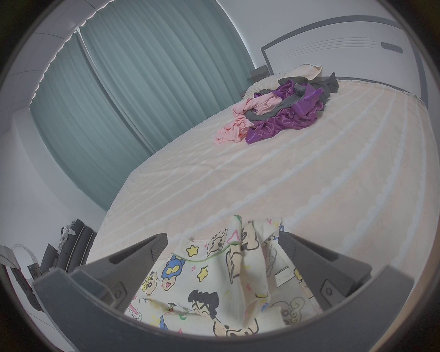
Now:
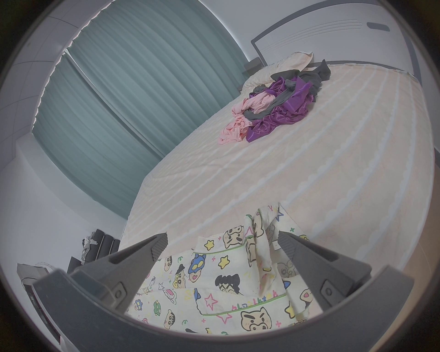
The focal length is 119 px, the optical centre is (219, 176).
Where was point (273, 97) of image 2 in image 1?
[279, 100]
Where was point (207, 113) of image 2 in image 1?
[206, 114]
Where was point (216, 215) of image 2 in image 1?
[199, 226]
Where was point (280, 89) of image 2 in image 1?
[288, 92]
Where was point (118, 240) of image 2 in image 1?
[96, 234]
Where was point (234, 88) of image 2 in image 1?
[237, 93]
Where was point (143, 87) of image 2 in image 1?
[145, 78]
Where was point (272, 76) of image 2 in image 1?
[280, 81]
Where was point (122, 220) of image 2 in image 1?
[103, 214]
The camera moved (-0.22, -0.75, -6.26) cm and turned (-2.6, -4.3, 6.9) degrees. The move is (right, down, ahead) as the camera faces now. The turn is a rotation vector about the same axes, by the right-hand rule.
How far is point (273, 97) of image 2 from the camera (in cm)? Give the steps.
In image 1: (279, 100)
Lens distortion: too large to triangulate
Estimated depth ≈ 38.6 cm
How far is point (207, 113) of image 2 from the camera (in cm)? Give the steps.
In image 1: (206, 114)
Lens distortion: too large to triangulate
Estimated depth ≈ 143.2 cm
